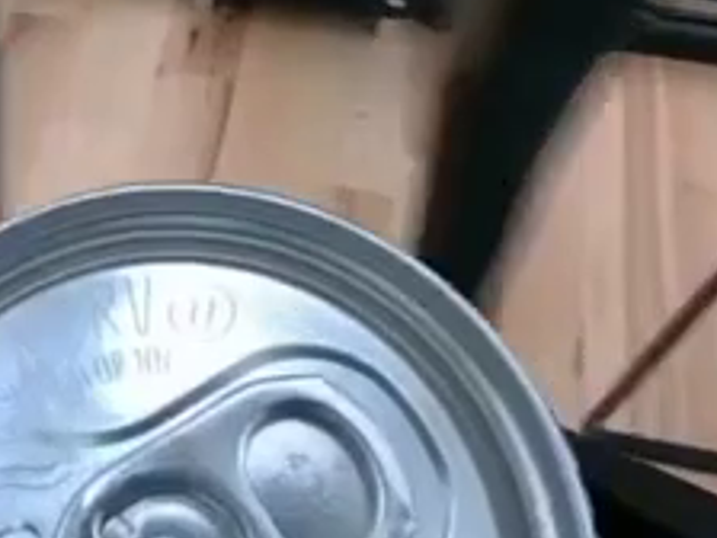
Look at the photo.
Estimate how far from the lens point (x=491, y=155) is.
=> 13.8 centimeters
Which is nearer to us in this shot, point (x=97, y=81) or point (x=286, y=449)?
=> point (x=286, y=449)
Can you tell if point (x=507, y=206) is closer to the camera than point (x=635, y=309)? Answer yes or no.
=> yes
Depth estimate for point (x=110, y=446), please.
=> 7.9 centimeters
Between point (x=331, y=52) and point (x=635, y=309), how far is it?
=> 21.2 centimeters
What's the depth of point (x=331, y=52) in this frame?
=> 60.8 centimeters
